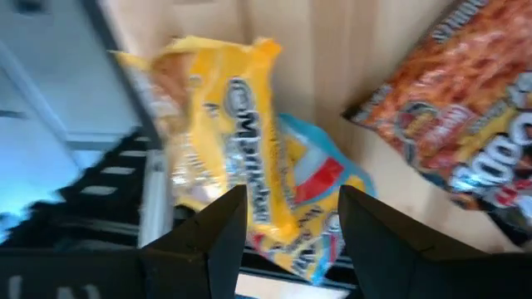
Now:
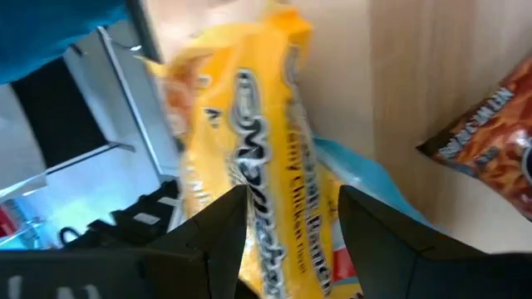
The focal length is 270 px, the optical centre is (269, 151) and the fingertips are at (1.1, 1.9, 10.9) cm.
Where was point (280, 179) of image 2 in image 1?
[267, 148]
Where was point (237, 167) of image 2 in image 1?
[235, 143]
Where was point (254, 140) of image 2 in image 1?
[249, 126]
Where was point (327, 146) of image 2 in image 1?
[284, 118]
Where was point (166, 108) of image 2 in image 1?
[149, 96]
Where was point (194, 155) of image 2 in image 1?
[191, 136]
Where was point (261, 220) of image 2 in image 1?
[253, 175]
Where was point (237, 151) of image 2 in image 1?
[235, 133]
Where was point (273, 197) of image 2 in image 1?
[263, 160]
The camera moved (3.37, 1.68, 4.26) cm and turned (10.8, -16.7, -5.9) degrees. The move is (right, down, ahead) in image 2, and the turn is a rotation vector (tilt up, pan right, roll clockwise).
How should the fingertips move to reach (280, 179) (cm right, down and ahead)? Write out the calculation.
In image 1: (267, 148)
Lens distortion: small
Corrected for the turn = (267, 148) rotated by (-10.8, 16.7, 5.9) degrees = (346, 205)
Parallax in x = 346 − 280 = 66 px
Pixels from centre = 346 − 269 = 77 px
Depth = (focal length × move right − pixels from centre × move ahead) ÷ parallax = (270 × 3.37 − 77 × 4.26) ÷ 66 = (909.9 − 328.02) ÷ 66 = 581.88 ÷ 66 = 8.8 cm
Right of the camera = (x − centre x) × depth ÷ focal length = (280 − 269) × 8.8 ÷ 270 = 0.4 cm
Down from the camera = (y − centre y) × depth ÷ focal length = (179 − 151) × 8.8 ÷ 270 = 0.9 cm
Offset = (right, down, depth) − fingertips = (0.4, 0.9, 8.8) − (1.1, 1.9, 10.9) = (-0.7, -1.0, -2.1) cm
Would the fingertips close on that exact spot? maybe
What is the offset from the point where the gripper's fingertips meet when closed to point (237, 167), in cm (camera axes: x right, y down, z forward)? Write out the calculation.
In image 1: (235, 143)
Lens distortion: small
Corrected for the turn = (235, 143) rotated by (-10.8, 16.7, 5.9) degrees = (313, 195)
Parallax in x = 313 − 237 = 76 px
Pixels from centre = 313 − 269 = 44 px
Depth = (focal length × move right − pixels from centre × move ahead) ÷ parallax = (270 × 3.37 − 44 × 4.26) ÷ 76 = (909.9 − 187.44) ÷ 76 = 722.46 ÷ 76 = 9.5 cm
Right of the camera = (x − centre x) × depth ÷ focal length = (237 − 269) × 9.5 ÷ 270 = -1.1 cm
Down from the camera = (y − centre y) × depth ÷ focal length = (167 − 151) × 9.5 ÷ 270 = 0.6 cm
Offset = (right, down, depth) − fingertips = (-1.1, 0.6, 9.5) − (1.1, 1.9, 10.9) = (-2.2, -1.3, -1.4) cm
Would the fingertips close on that exact spot? maybe
